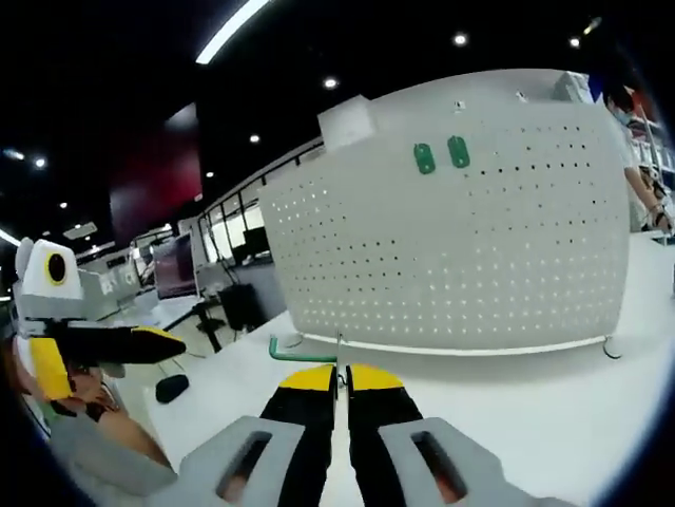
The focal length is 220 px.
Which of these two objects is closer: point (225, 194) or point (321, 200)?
point (321, 200)

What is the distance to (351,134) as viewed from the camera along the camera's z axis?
2449 millimetres

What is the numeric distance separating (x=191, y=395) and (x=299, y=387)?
44.3 cm

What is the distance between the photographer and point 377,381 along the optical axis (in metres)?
0.088

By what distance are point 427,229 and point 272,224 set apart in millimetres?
328

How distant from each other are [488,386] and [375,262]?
267mm

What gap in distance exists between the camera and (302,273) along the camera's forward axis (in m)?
0.464

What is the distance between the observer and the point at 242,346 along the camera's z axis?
52.7cm

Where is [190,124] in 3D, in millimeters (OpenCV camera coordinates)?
(-464, -424, 473)

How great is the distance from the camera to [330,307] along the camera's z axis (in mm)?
448

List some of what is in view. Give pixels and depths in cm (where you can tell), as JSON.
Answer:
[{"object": "green hook assembly", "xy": [307, 358]}, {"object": "white perforated mounting plate", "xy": [454, 254], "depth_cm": 28.8}]

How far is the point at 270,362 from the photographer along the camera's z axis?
0.434 meters

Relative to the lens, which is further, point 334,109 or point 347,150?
point 334,109

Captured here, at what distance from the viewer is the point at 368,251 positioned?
36.5 cm

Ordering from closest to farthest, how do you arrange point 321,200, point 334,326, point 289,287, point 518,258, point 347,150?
point 518,258 < point 347,150 < point 321,200 < point 334,326 < point 289,287

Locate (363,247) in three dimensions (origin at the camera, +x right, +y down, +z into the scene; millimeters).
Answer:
(37, -23, 368)

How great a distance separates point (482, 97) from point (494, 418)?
300.2 cm

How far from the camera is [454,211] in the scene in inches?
10.71
